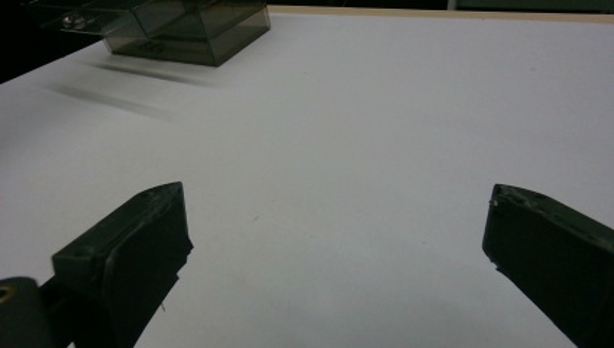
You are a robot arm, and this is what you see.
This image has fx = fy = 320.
which nearer the point at <361, 276> or the box near <196, 28> = point at <361, 276>
the point at <128, 296> depth (millimeters) = 62
straight-line distance the point at <579, 319> to the box near <196, 28> (millimeters) = 415
the point at <270, 247> depth value (millimeters) = 194
